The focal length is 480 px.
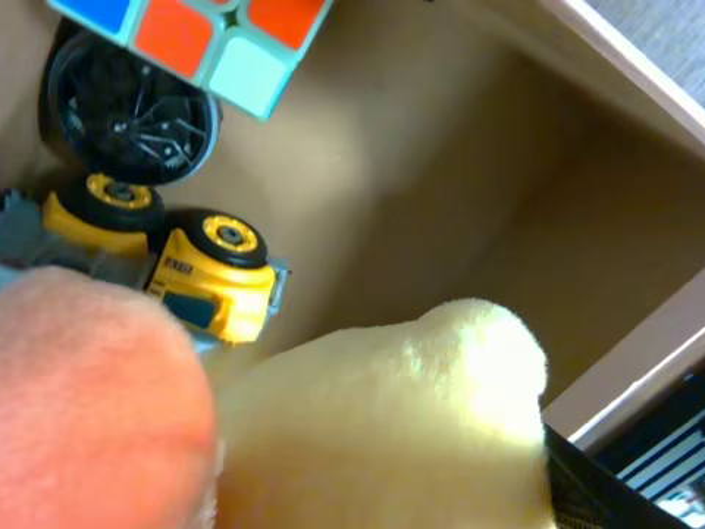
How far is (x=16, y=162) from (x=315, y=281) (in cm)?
12.2

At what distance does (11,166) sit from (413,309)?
6.77 inches

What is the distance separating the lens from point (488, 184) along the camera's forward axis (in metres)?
0.205

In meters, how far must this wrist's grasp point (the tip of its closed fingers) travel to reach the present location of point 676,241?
0.110

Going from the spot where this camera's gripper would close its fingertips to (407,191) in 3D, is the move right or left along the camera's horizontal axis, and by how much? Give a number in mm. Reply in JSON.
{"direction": "right", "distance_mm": 22}

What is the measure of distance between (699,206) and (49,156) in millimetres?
217

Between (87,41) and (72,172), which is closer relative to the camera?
(87,41)

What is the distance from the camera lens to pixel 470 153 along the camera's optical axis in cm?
19.7

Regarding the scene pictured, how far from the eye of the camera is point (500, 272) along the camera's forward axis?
0.207 m

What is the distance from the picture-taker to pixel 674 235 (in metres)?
0.137

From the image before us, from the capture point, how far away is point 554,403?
0.488 ft

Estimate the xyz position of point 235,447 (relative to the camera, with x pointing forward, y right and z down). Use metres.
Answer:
(0.070, -0.017, 0.027)

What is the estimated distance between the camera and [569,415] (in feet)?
0.472

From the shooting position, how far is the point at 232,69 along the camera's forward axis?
0.391 ft

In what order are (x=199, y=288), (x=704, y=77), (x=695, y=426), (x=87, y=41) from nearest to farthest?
(x=87, y=41), (x=199, y=288), (x=704, y=77), (x=695, y=426)

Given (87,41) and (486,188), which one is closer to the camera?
(87,41)

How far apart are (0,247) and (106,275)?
0.029 meters

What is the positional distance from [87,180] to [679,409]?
34.2 centimetres

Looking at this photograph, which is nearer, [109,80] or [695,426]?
[109,80]

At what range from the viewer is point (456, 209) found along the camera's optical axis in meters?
0.210

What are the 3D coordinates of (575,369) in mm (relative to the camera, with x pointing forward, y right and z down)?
(148, 70, 33)

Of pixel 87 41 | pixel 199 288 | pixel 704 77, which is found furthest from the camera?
pixel 704 77

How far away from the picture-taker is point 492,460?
0.228ft

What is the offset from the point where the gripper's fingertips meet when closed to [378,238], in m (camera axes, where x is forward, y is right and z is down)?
(0.120, 0.010, -0.046)

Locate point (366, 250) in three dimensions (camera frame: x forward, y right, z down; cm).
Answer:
(21.8, 0.7, -0.6)

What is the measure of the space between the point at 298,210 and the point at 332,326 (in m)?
0.066

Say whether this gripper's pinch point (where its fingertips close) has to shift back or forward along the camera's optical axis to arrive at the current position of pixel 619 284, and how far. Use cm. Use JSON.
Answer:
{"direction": "forward", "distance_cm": 5.2}
